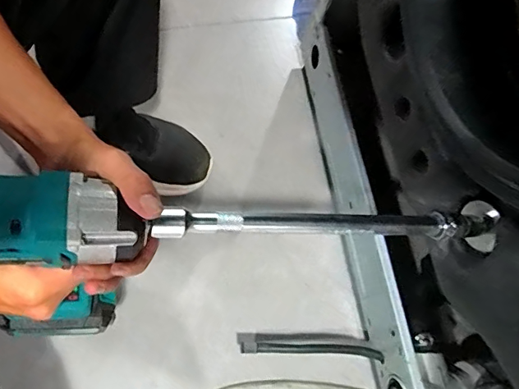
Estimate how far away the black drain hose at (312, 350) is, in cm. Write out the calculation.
Edge pixels: (239, 345), (382, 354)
True size ~ 16.9 cm
Size in pixels = sqrt((382 - 239)**2 + (354 - 345)**2) = 143 px
Focal length ~ 460 px
Depth = focal length * true size / size in pixels = 460 * 16.9 / 143 = 54.4 cm
